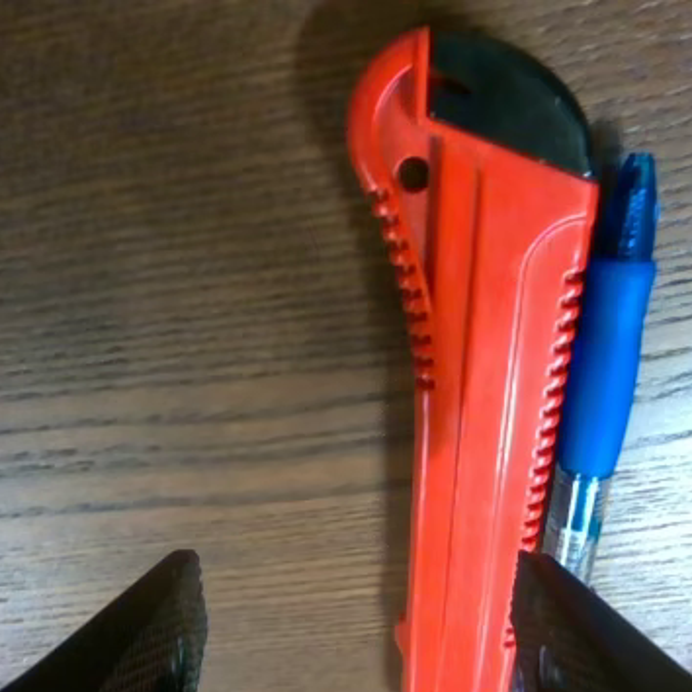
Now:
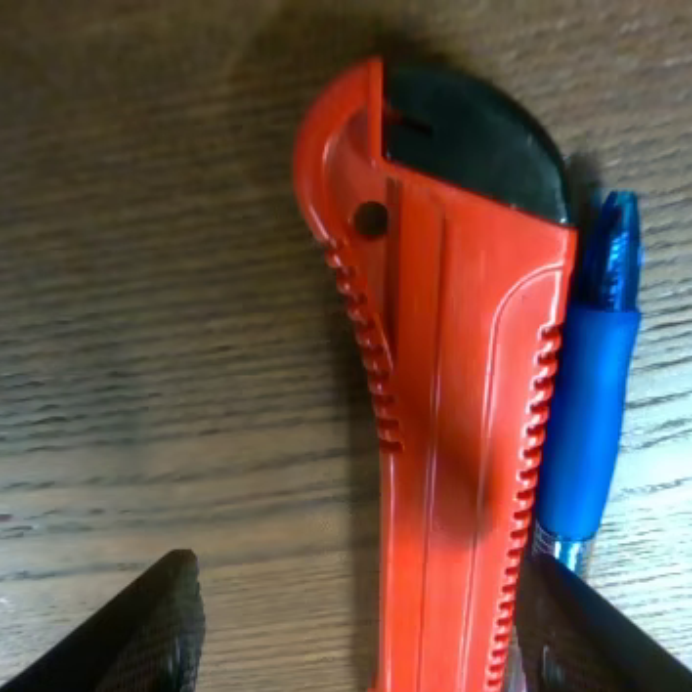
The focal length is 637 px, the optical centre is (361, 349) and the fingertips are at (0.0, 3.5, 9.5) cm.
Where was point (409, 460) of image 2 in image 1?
[442, 397]
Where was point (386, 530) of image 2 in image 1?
[418, 465]
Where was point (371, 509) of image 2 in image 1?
[404, 451]
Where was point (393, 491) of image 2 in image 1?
[427, 427]
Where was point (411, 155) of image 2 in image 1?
[452, 114]
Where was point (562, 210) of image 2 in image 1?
[585, 165]
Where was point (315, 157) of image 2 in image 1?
[367, 115]
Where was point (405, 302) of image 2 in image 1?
[443, 249]
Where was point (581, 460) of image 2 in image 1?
[599, 405]
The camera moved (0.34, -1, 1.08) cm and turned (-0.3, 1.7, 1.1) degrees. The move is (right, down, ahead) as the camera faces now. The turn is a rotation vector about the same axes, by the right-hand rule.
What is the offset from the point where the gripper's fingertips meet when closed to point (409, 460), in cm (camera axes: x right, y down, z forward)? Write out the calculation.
In image 1: (442, 397)
Lens distortion: small
With the camera's turn undone = (442, 397) rotated by (0.3, -1.7, -1.1) degrees = (424, 392)
Disparity in y = 392 − 460 = -68 px
Pixels from centre = 392 − 349 = 43 px
Depth = (focal length × move down − pixels from centre × move ahead) ÷ disparity = (637 × (-1) − 43 × 1.08) ÷ (-68) = (-637 − 46.44) ÷ (-68) = -683.44 ÷ (-68) = 10.1 cm
Right of the camera = (x − centre x) × depth ÷ focal length = (409 − 361) × 10.1 ÷ 637 = 0.8 cm
Down from the camera = (y − centre y) × depth ÷ focal length = (460 − 349) × 10.1 ÷ 637 = 1.8 cm
Offset = (right, down, depth) − fingertips = (0.8, 1.8, 10.1) − (0.0, 3.5, 9.5) = (0.8, -1.7, 0.6) cm
Between the fingers? maybe
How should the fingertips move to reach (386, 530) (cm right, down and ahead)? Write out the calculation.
In image 1: (418, 465)
Lens distortion: small
With the camera's turn undone = (418, 465) rotated by (0.3, -1.7, -1.1) degrees = (401, 460)
Disparity in y = 460 − 530 = -70 px
Pixels from centre = 460 − 349 = 111 px
Depth = (focal length × move down − pixels from centre × move ahead) ÷ disparity = (637 × (-1) − 111 × 1.08) ÷ (-70) = (-637 − 119.88) ÷ (-70) = -756.88 ÷ (-70) = 10.8 cm
Right of the camera = (x − centre x) × depth ÷ focal length = (386 − 361) × 10.8 ÷ 637 = 0.4 cm
Down from the camera = (y − centre y) × depth ÷ focal length = (530 − 349) × 10.8 ÷ 637 = 3.1 cm
Offset = (right, down, depth) − fingertips = (0.4, 3.1, 10.8) − (0.0, 3.5, 9.5) = (0.4, -0.4, 1.3) cm
Between the fingers? maybe
